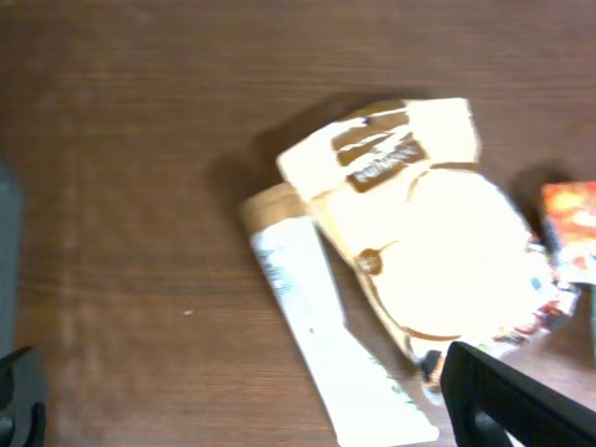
Operator: Is the brown rice pouch at column 427, row 231 to the gripper's left or to its right?
Robot: right
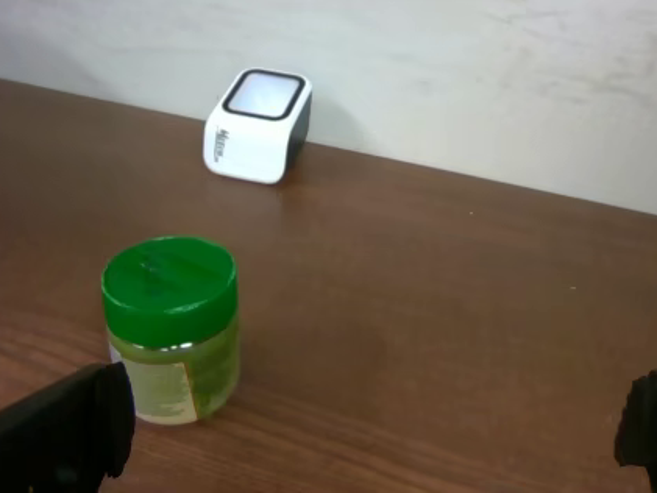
Operator: Is the green-lidded jar at column 169, row 280 to the gripper's left or to its right?
Robot: left
